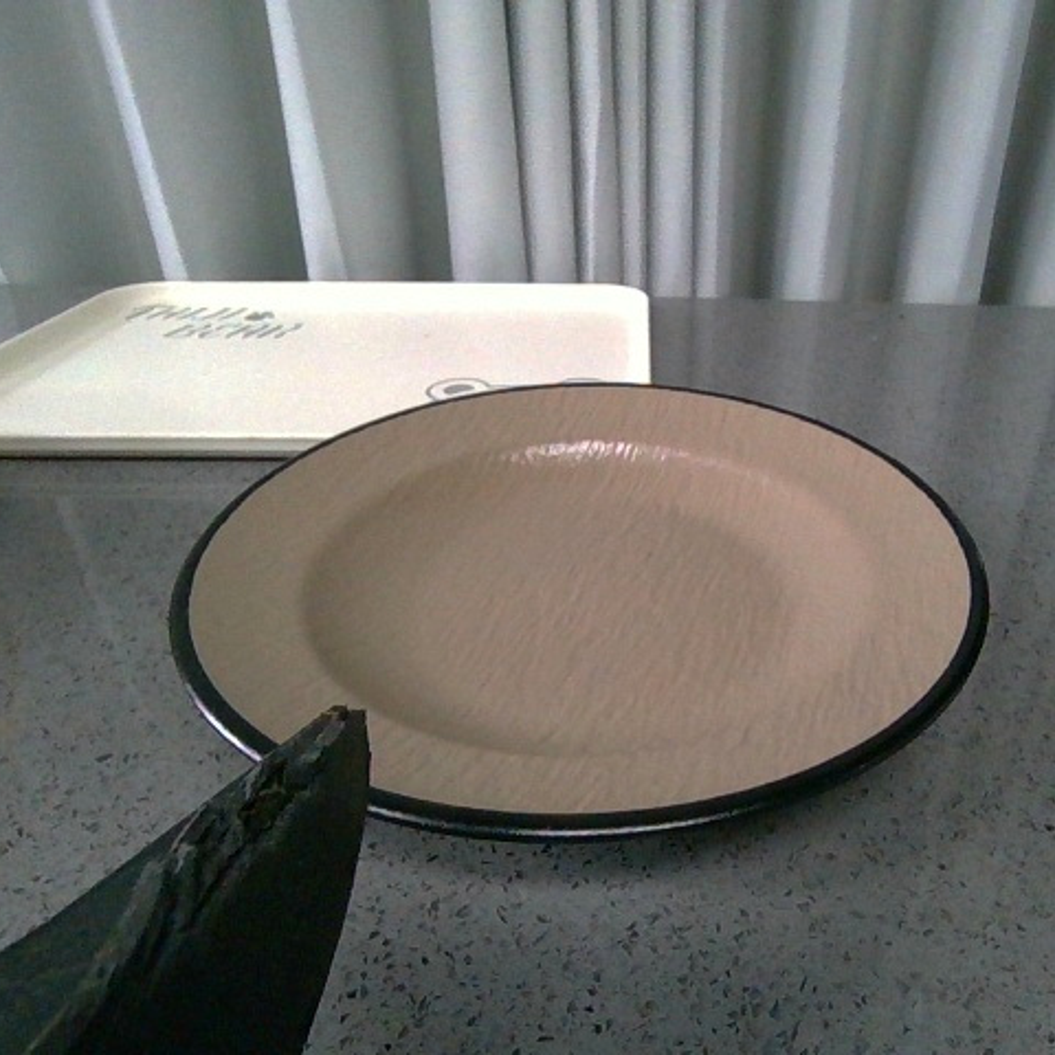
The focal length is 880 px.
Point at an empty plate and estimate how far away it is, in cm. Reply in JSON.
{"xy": [895, 704], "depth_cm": 19.5}
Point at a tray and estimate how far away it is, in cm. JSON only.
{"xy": [284, 363], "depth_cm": 52.2}
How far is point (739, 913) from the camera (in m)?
0.199
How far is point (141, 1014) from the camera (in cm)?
6.5
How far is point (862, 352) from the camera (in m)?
0.556
